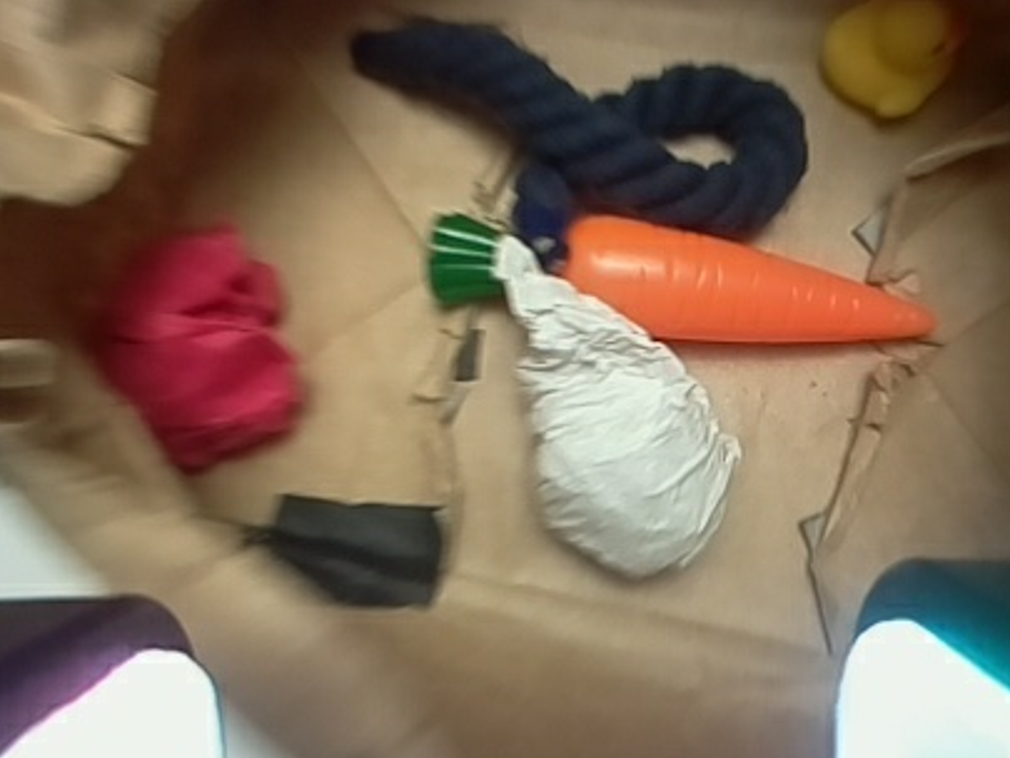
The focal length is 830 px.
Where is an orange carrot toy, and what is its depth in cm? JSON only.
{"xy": [741, 287], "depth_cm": 20.8}
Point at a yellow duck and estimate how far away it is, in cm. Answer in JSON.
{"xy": [886, 48], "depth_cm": 21.4}
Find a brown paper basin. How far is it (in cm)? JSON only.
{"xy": [28, 71], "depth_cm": 14.1}
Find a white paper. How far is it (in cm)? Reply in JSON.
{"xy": [622, 430], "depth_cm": 17.8}
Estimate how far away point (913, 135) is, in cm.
22.2
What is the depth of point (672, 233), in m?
0.21
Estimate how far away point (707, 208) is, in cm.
21.2
